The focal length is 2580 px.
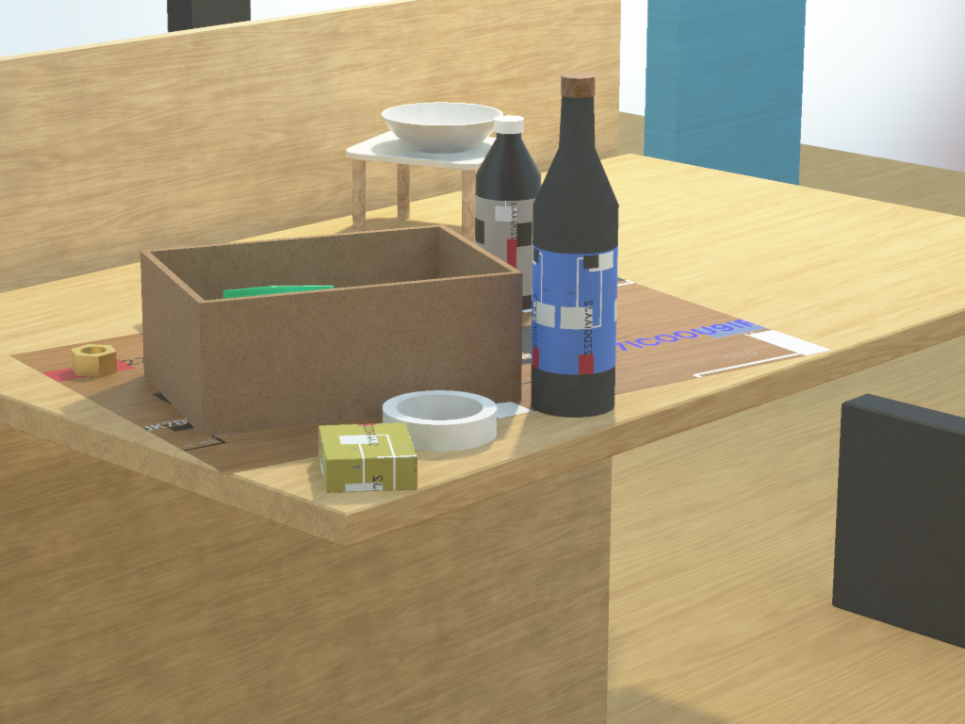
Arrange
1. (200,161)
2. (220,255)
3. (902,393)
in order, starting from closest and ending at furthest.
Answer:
(220,255) → (200,161) → (902,393)

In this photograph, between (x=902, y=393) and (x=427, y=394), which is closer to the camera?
(x=427, y=394)

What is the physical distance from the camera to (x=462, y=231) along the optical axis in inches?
113.49

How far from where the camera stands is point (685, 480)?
15.619ft

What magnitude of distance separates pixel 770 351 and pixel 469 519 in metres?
0.935

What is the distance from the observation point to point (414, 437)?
2211 mm

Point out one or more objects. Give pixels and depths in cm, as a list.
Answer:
- bottle (508, 200): 261.6 cm
- nut (93, 360): 241.0 cm

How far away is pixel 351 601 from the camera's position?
3.238 m

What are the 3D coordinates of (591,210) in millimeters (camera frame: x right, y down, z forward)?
(95, -132, 2253)

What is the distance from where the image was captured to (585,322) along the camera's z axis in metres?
2.280

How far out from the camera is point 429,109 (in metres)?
2.981

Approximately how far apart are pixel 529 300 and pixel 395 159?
1.039ft

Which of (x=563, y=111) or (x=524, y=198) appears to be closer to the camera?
(x=563, y=111)

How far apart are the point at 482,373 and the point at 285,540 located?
86.2 cm

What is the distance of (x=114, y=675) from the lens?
9.754 ft

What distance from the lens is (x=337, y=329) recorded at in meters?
2.265

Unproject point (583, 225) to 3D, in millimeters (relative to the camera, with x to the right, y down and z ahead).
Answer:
(88, -119, 2254)

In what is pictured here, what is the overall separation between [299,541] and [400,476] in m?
1.059
